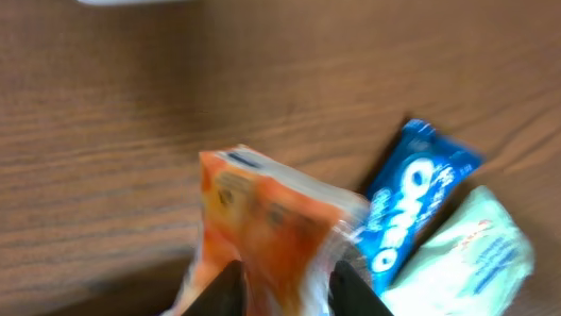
Tell which is farther away: point x=412, y=190 or point x=422, y=76.
Answer:
Point x=422, y=76.
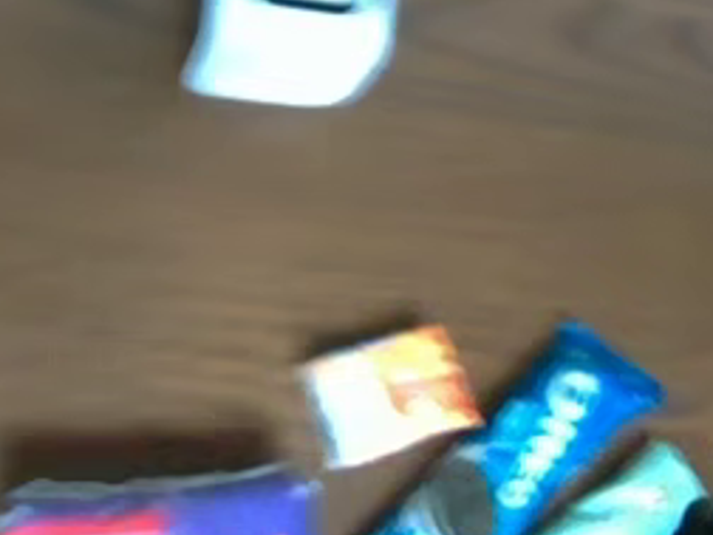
Tell which is farther away: point x=626, y=443 or point x=66, y=414.
Answer:
Point x=626, y=443.
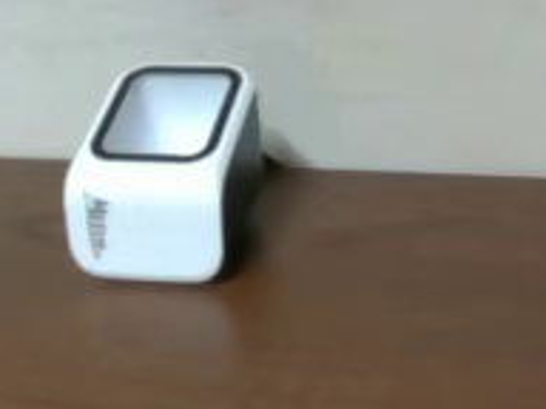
Tell which is farther away: point x=149, y=149 or point x=1, y=35.
Answer:
Point x=1, y=35.
